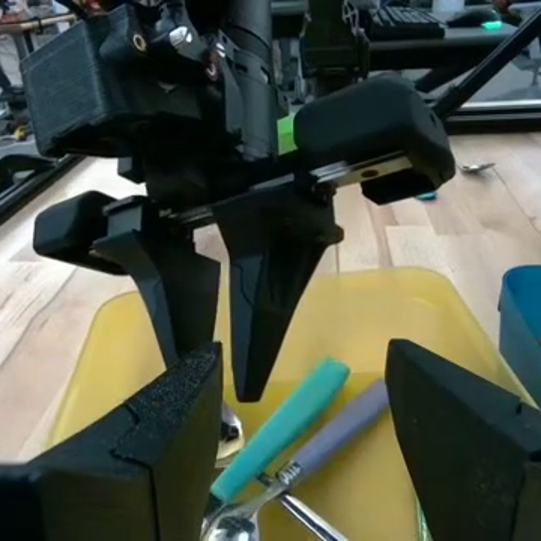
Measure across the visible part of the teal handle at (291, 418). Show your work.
True size ≈ 9.1 cm
Edges: (219, 497), (342, 364)
Size in pixels = √((342 − 219)² + (497 − 364)²) = 181 px
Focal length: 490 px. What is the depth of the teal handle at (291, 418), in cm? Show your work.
Depth = focal length × true size ÷ size in pixels = 490 × 9.1 ÷ 181 = 24.6 cm
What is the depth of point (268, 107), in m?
0.209
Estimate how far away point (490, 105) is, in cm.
71.2
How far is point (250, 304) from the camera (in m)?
0.180
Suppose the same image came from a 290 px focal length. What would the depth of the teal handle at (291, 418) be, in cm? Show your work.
Depth = focal length × true size ÷ size in pixels = 290 × 9.1 ÷ 181 = 14.6 cm
